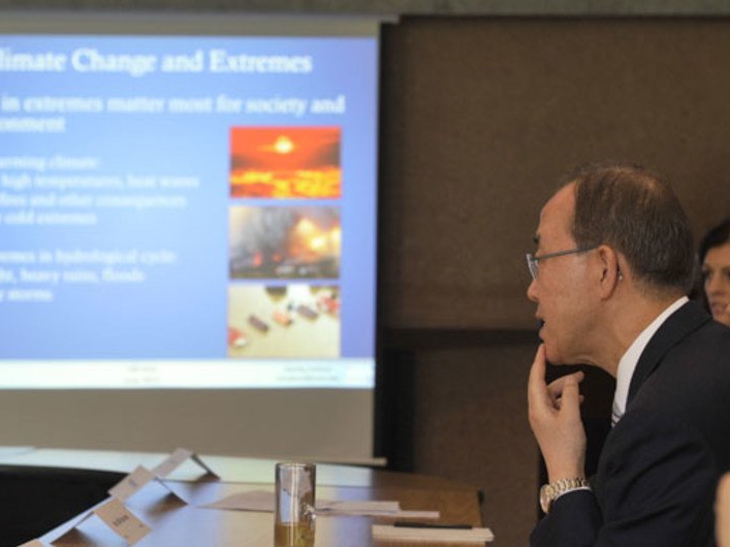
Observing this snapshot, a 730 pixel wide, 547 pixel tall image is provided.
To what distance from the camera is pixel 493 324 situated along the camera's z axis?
628cm

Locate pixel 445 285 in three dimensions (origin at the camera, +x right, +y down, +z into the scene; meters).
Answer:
(0.35, 0.05, 6.27)

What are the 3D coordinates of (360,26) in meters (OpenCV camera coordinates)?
(-0.02, -1.02, 5.94)

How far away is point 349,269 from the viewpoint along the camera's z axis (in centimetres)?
593

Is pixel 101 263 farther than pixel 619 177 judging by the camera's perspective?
Yes

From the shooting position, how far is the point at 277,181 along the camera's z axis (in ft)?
19.6

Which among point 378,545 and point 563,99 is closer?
point 378,545

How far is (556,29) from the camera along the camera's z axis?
6219 millimetres

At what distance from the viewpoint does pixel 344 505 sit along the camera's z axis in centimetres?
312

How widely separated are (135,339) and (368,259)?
1008 mm

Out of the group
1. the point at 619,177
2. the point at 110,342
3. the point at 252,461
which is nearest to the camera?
the point at 619,177

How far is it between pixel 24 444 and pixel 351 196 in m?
1.70

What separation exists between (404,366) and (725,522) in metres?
5.33

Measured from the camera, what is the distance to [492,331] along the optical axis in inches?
247

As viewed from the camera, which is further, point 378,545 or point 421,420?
point 421,420

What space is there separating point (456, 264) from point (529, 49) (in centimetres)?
98

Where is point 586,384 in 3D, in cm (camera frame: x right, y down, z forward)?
(45, 22, 293)

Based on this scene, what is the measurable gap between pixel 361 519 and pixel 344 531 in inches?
7.4

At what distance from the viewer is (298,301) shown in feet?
19.5

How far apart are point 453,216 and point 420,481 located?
2.53 meters

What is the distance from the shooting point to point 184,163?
5920mm

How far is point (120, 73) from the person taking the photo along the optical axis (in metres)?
5.91

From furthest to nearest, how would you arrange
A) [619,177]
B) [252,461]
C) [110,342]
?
[110,342] → [252,461] → [619,177]
